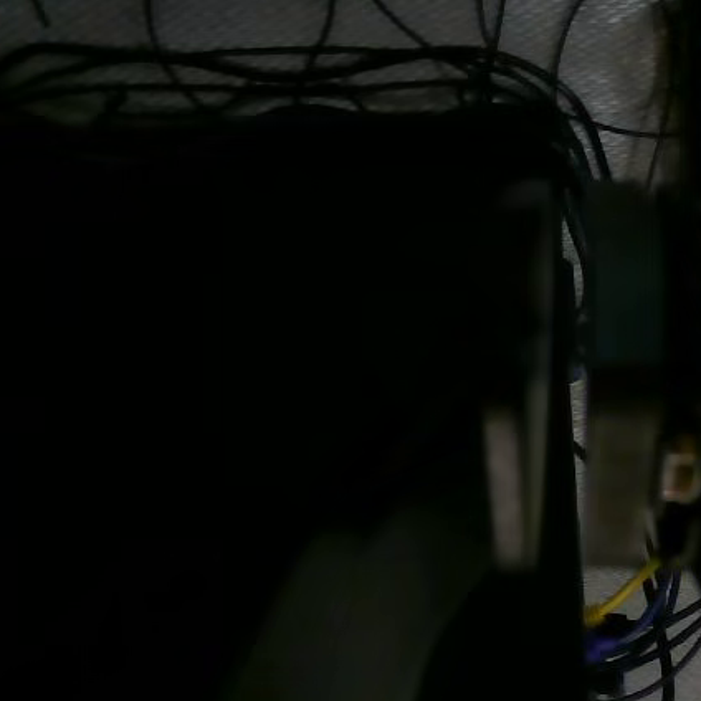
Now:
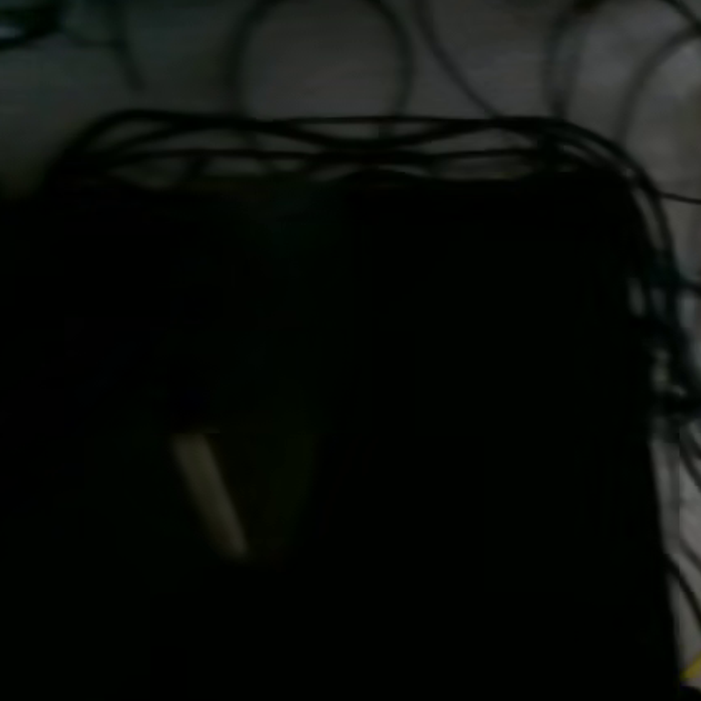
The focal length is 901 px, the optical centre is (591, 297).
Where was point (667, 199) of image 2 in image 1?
[603, 130]
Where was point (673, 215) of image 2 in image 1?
[609, 147]
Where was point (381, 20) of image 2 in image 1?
out of view
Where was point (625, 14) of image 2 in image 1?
out of view
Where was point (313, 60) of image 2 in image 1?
out of view
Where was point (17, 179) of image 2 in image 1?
out of view
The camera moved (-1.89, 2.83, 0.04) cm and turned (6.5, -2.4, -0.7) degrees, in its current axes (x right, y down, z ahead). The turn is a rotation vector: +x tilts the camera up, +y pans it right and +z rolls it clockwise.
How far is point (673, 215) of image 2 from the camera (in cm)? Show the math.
Same point in image 1: (609, 147)
Lens distortion: small
Without the rotation = (609, 147) rotated by (-6.5, 2.4, 0.7) degrees = (648, 251)
Parallax in y = 251 - 215 = 36 px
Pixels from centre = 251 - 297 = -46 px
Depth = (focal length * move down - pixels from centre * move ahead) / parallax = (901 * 2.83 - (-46) * 0.04) / 36 = (2549.83 - (-1.84)) / 36 = 2551.67 / 36 = 70.9 cm
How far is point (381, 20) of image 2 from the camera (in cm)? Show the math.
Same point in image 1: out of view, so can't triangulate
Depth by eye ≈ 64.6 cm
